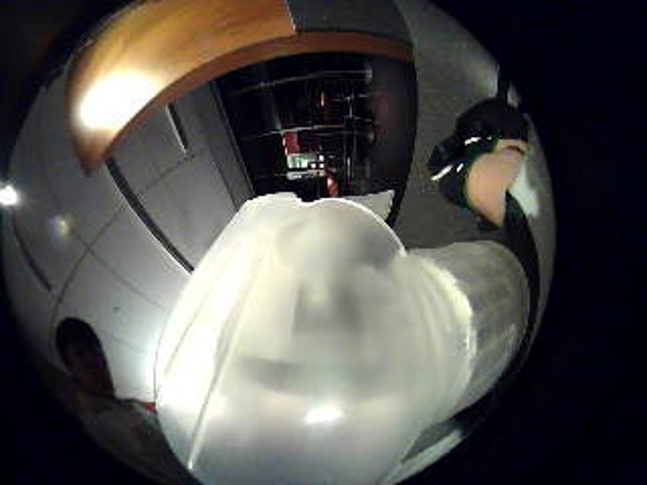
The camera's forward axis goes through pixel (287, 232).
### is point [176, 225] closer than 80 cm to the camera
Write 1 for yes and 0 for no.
0

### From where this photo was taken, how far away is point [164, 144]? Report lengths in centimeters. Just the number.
150

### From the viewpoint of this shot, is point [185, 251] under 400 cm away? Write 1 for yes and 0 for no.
1

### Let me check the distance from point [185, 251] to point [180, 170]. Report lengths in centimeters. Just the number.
115

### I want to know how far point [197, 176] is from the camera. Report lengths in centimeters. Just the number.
216

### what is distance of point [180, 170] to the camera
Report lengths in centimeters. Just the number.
184

